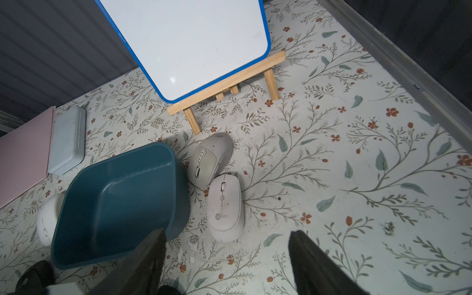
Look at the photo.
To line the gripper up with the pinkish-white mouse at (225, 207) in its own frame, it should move 0.7cm left and 11.0cm down.
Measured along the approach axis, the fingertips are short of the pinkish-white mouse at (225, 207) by 12.8cm.
